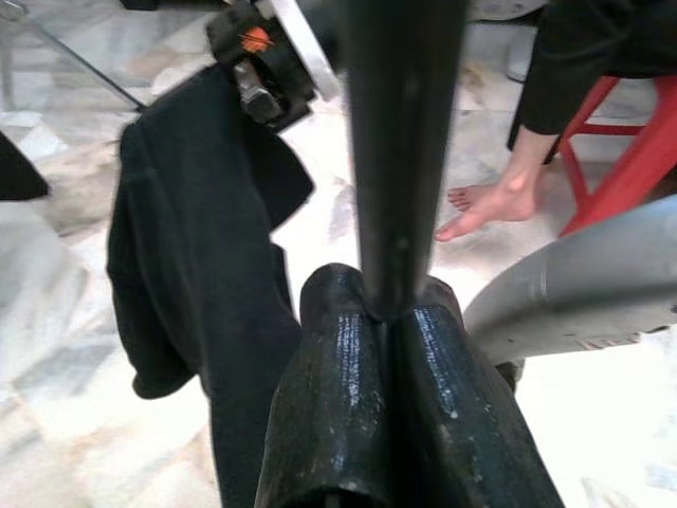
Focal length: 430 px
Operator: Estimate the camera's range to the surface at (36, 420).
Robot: 825 mm
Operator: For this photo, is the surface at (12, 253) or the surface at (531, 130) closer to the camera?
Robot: the surface at (531, 130)
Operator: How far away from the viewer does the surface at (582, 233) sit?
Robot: 337 mm
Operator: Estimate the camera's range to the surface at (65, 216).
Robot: 1067 mm
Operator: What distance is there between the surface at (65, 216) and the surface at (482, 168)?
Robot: 1096 mm
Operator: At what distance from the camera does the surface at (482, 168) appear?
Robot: 1164 mm
